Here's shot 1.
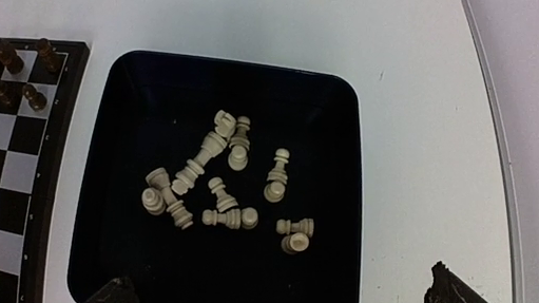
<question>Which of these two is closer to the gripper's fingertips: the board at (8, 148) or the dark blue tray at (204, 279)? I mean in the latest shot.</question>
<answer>The dark blue tray.</answer>
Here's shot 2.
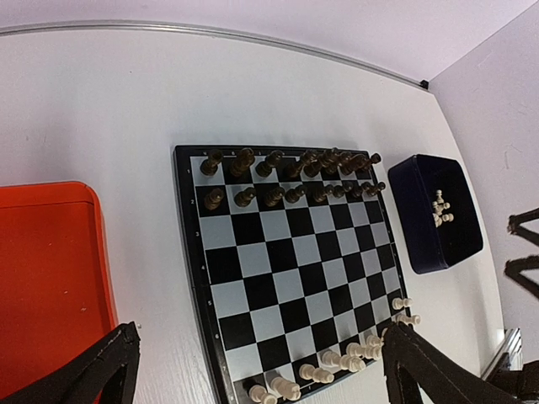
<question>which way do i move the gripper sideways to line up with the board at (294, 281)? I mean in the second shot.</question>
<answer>Right.</answer>
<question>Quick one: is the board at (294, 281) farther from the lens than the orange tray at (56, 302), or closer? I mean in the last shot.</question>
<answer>Farther.</answer>
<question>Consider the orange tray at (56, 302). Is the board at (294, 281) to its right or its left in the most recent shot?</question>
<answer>Right.</answer>
